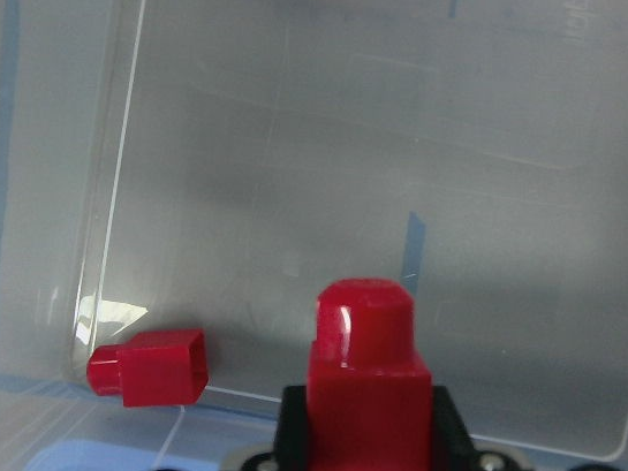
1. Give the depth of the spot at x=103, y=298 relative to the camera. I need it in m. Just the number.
0.308
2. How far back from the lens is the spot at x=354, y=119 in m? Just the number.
0.292
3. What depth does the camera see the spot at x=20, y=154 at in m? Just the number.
0.302
